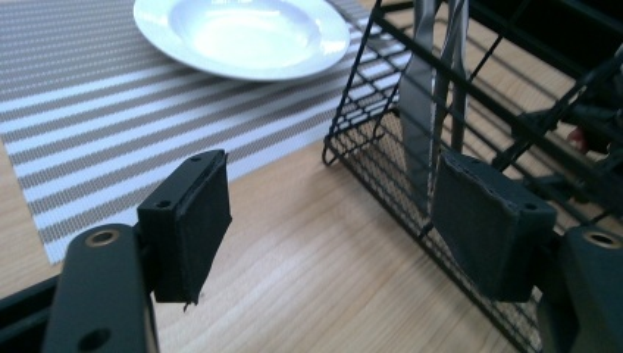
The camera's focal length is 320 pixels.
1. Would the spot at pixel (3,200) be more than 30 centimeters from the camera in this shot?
No.
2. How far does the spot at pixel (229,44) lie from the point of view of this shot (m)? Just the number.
0.332
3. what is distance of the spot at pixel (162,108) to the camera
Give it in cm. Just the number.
26.8
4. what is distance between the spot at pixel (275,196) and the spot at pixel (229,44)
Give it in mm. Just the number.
190
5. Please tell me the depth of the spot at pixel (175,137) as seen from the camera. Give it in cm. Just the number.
25.1
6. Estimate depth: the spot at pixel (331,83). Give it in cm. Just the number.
33.5
